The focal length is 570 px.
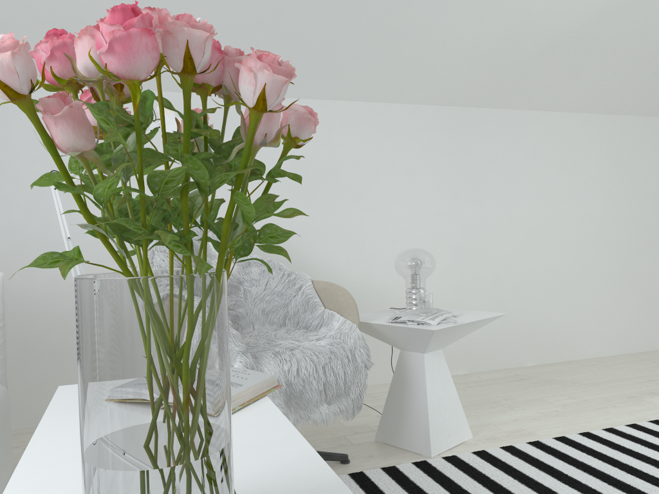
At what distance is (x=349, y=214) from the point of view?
127 inches

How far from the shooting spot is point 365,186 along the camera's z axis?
3260mm

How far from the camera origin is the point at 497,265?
11.6 ft

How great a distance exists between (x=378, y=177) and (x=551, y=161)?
4.00 feet

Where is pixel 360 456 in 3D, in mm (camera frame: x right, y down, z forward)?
(119, 815, 2221)

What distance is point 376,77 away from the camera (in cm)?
311

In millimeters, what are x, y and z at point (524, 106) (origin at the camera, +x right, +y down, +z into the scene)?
(1224, -882, 3578)

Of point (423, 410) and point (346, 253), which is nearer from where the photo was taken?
point (423, 410)

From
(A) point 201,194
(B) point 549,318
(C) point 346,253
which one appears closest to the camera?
(A) point 201,194

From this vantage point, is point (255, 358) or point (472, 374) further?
point (472, 374)

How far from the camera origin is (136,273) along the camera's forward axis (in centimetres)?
60

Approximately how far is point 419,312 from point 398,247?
3.55 ft

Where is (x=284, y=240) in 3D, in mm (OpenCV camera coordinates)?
(-55, -8, 700)

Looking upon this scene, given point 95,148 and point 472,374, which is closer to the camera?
point 95,148

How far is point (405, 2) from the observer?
272cm

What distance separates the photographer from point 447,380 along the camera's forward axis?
2.35 meters

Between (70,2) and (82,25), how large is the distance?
0.39ft

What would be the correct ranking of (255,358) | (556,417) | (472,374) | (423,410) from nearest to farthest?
(255,358) → (423,410) → (556,417) → (472,374)

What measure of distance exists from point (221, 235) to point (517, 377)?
3.12 m

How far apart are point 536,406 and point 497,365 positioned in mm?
768

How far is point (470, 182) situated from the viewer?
3.48m

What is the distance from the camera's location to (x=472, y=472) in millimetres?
2033

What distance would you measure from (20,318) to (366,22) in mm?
2173
